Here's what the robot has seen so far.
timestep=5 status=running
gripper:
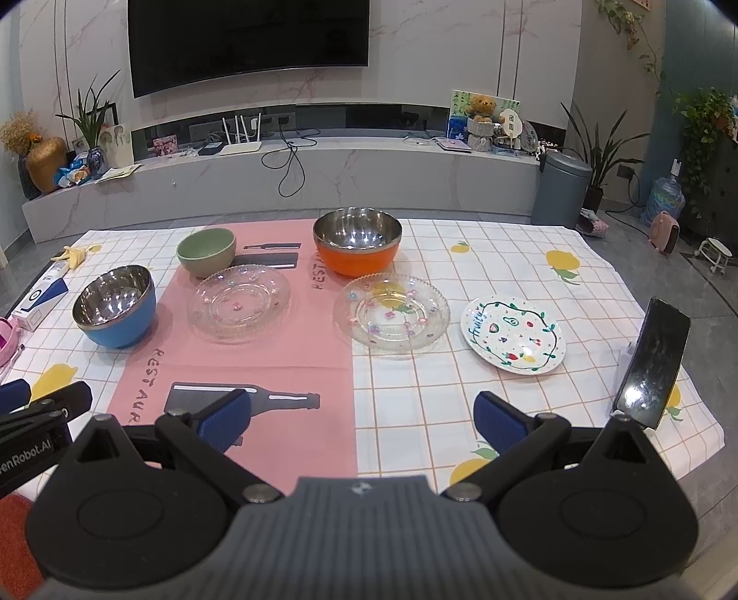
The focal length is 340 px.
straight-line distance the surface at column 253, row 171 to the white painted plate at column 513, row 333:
139 cm.
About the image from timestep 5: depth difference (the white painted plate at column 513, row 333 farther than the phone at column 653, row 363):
12 cm.
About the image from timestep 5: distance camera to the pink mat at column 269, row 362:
38 cm.
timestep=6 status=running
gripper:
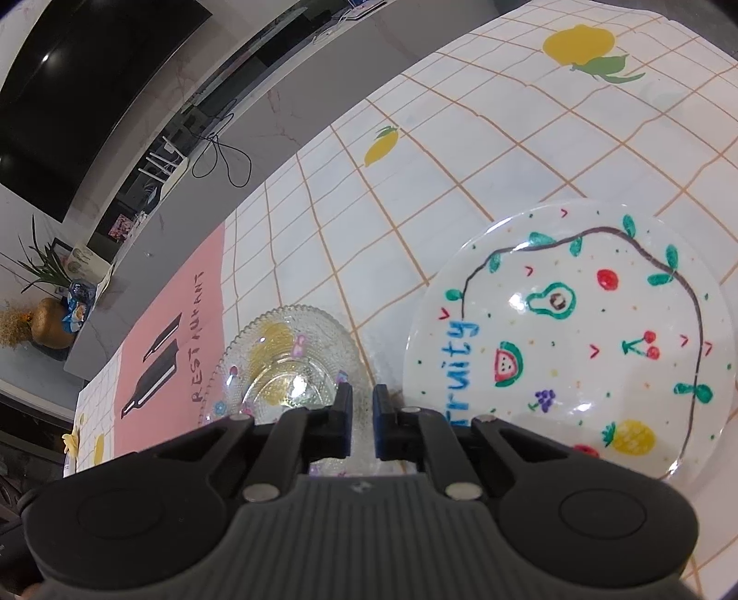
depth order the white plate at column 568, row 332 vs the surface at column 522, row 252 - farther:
The surface at column 522, row 252.
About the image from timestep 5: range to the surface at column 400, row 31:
122 cm.
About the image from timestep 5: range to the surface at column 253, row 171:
142 cm.
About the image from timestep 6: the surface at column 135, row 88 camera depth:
90 cm.
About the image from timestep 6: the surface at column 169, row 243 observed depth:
133 cm.
